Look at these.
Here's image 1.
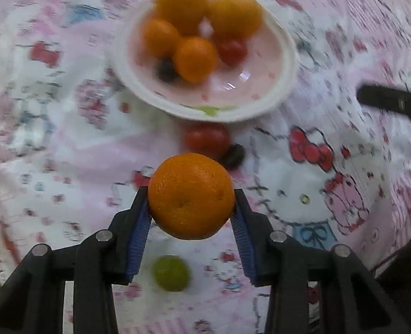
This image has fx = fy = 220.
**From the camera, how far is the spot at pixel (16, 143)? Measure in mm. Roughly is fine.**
approx. 158 millimetres

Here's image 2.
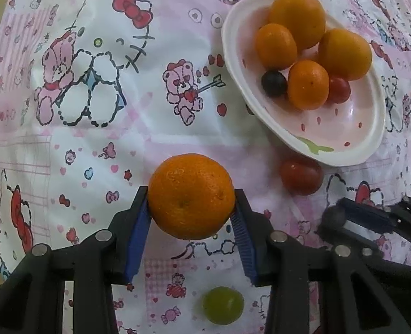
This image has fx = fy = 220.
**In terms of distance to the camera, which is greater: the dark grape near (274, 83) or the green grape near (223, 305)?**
the dark grape

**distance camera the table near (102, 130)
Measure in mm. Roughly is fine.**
approx. 143 millimetres

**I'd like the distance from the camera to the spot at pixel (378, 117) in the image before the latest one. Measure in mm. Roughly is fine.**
approx. 219 millimetres

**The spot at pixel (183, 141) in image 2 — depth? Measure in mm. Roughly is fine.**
approx. 161 millimetres

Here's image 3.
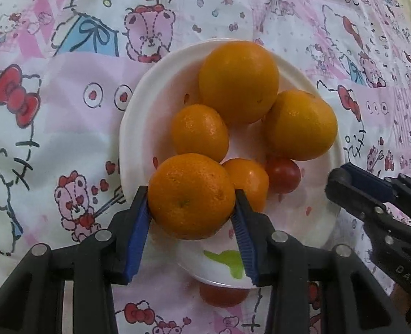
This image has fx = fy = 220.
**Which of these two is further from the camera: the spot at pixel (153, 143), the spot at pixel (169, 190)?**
the spot at pixel (153, 143)

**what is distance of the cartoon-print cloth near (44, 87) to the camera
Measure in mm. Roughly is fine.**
approx. 115 millimetres

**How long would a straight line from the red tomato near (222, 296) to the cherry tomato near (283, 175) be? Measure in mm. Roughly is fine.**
approx. 101 millimetres

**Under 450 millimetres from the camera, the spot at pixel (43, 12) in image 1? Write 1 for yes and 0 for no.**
1

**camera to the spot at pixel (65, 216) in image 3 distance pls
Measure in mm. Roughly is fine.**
approx. 120 millimetres

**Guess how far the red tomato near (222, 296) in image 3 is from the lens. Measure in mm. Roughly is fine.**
approx. 141 millimetres

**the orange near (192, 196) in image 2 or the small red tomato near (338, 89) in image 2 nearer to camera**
the orange

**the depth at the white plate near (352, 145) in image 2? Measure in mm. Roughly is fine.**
approx. 178 millimetres

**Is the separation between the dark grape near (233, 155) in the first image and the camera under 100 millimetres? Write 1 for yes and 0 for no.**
0

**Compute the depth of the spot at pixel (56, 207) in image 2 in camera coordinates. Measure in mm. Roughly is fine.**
approx. 129 millimetres

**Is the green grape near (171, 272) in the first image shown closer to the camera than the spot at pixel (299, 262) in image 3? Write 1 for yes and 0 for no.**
0

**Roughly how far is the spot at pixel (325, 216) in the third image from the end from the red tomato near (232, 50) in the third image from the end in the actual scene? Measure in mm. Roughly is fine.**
approx. 189 millimetres

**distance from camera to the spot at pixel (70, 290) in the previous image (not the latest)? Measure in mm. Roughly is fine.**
approx. 117 millimetres

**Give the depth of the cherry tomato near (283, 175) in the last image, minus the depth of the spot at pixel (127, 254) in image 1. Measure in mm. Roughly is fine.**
91 millimetres

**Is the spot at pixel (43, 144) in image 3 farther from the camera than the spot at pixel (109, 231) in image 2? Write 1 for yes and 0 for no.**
1

